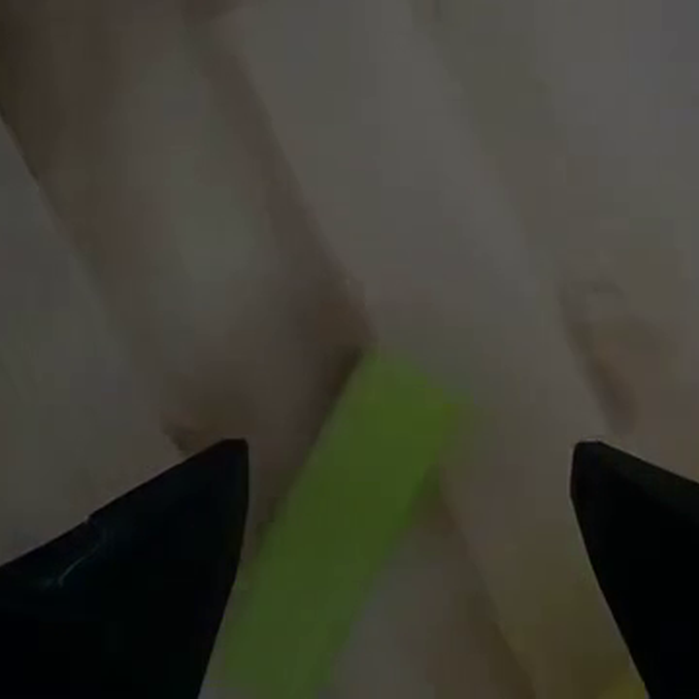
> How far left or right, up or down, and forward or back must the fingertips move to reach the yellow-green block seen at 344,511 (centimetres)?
Left 1.3 cm; down 2.6 cm; forward 2.3 cm
